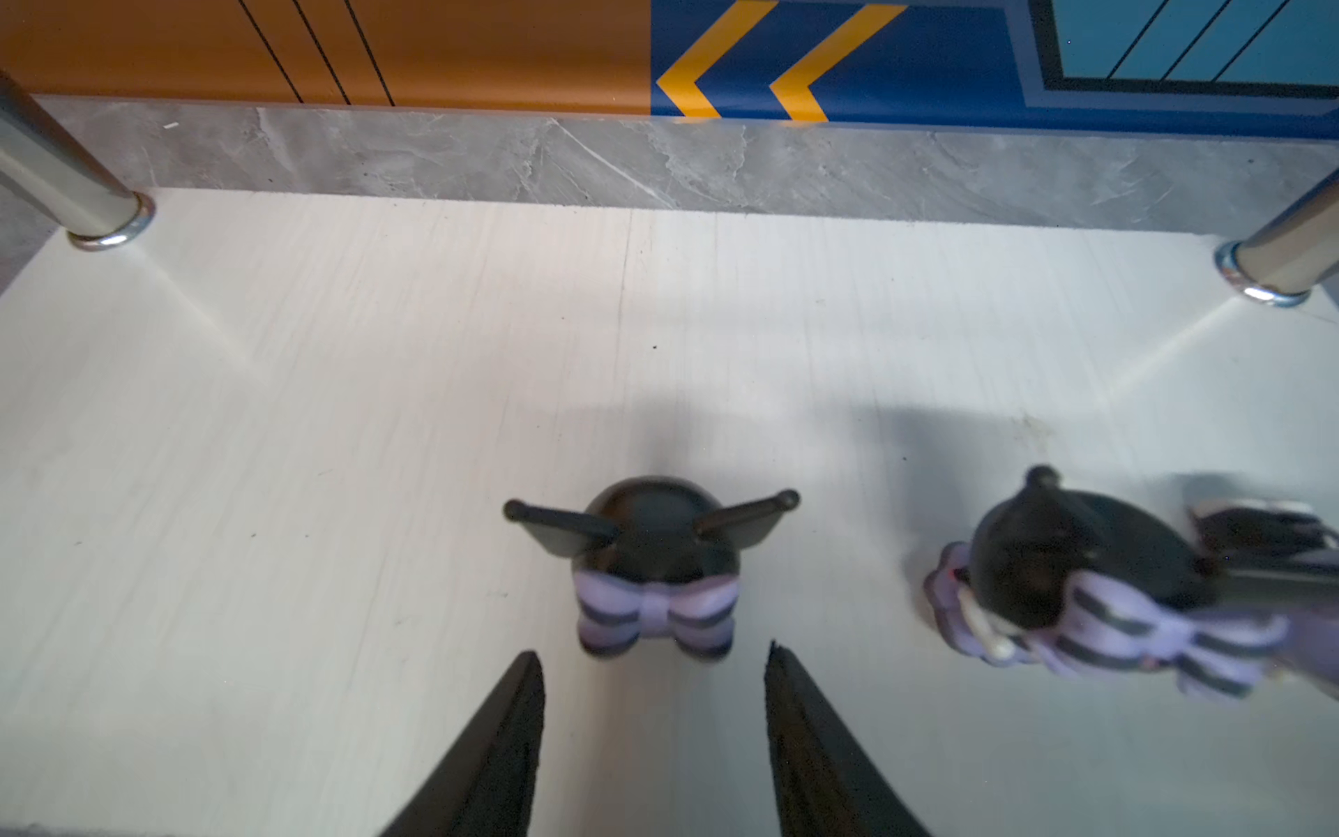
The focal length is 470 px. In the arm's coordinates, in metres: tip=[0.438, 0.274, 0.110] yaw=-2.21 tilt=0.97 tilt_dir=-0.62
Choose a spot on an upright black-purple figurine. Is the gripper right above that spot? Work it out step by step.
Upright black-purple figurine: at (655, 566)
Spot straight below the gripper: (659, 680)
Error right in the image ≈ -0.001 m
Error up in the image ≈ 0.017 m
Image right, in the arm's axes = (cos(yaw), sin(yaw)) = (cos(-2.21), sin(-2.21)) = (-0.597, -0.803)
Image up, in the arm's axes = (-sin(yaw), cos(yaw)) = (0.803, -0.597)
Move = error right × image right + error up × image up = -0.001 × (-0.597, -0.803) + 0.017 × (0.803, -0.597) = (0.014, -0.009) m
Target = tip + move = (0.438, 0.274) + (0.014, -0.009) = (0.452, 0.265) m
Distance to move = √(0.014² + (-0.009)²) = 0.017 m
Lined up (within 0.02 m)? 0.017 < 0.02, so yes
